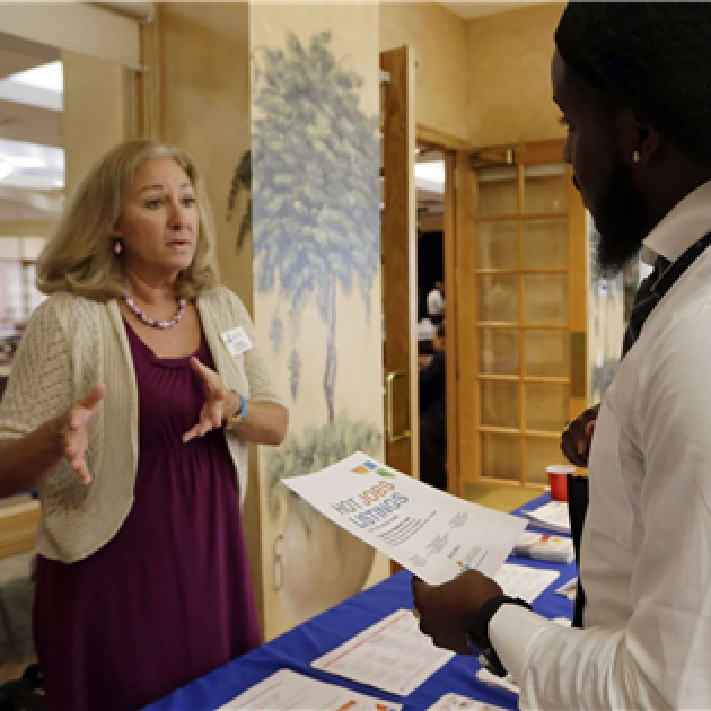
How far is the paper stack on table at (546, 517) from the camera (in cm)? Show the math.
Opposite edges: (522, 512), (569, 521)
True span ≈ 14.1 cm
Span in the image = √((569 - 522)² + (521 - 512)²) = 48 px
Focal length ≈ 810 px
Distance from the camera = focal length · true span / span in the image = 810 · 14.1 / 48 = 237.9 cm
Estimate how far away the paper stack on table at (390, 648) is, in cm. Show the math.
Opposite edges: (317, 670), (412, 612)
True span ≈ 20.8 cm
Span in the image = √((412 - 317)² + (670 - 612)²) = 111 px
Distance from the camera = focal length · true span / span in the image = 810 · 20.8 / 111 = 151.8 cm
